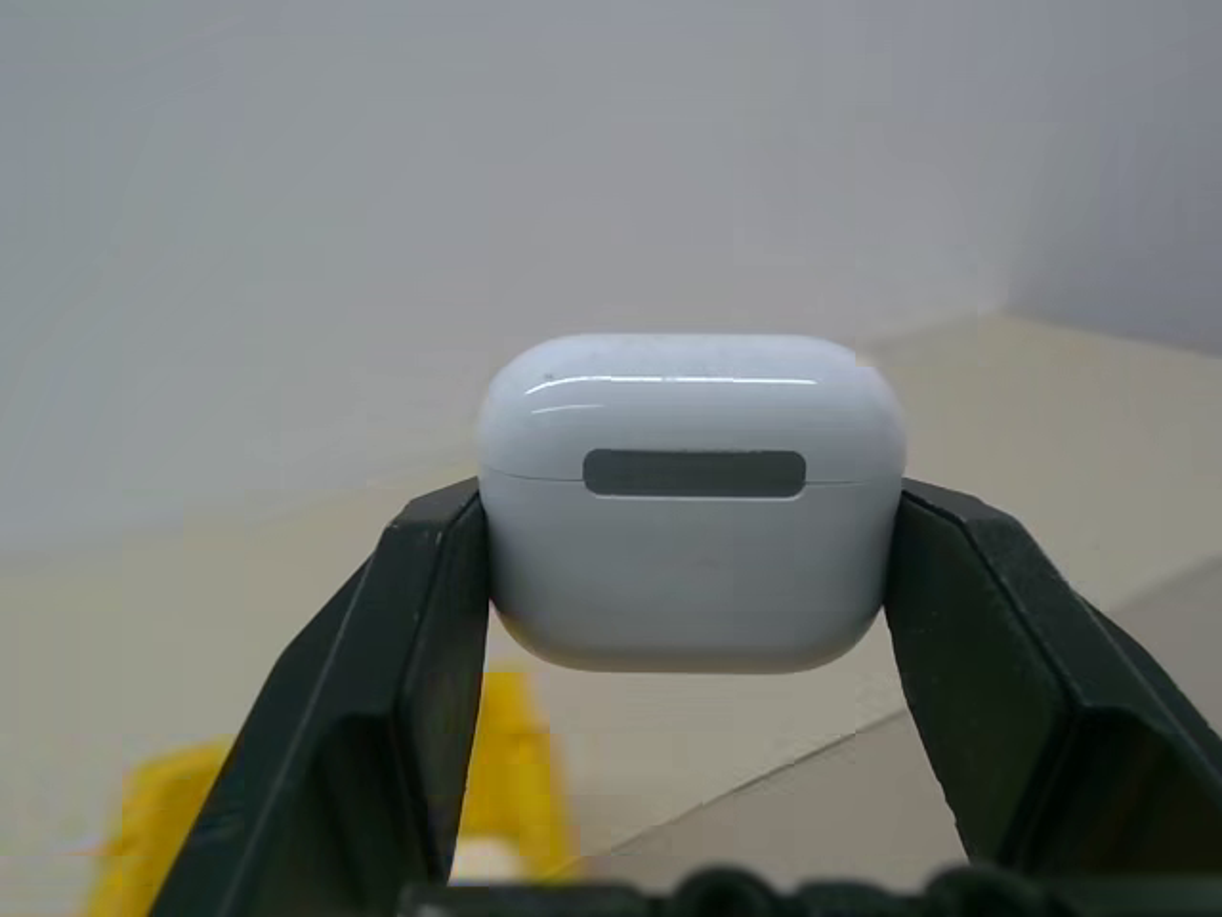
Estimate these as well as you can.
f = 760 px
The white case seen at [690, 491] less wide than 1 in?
nope
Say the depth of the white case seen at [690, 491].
3.3 in
